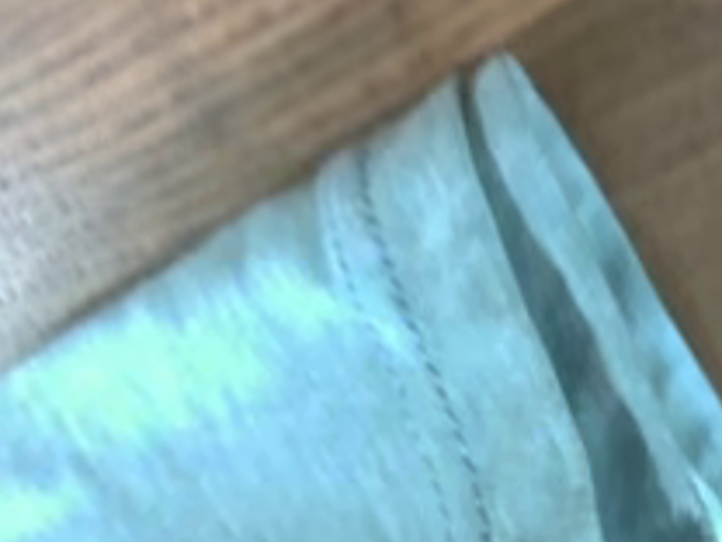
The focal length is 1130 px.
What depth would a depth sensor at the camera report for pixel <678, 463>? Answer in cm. 17 cm.
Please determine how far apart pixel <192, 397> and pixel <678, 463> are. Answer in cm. 8 cm.
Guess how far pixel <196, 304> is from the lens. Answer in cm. 18 cm.
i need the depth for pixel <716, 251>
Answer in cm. 17 cm.
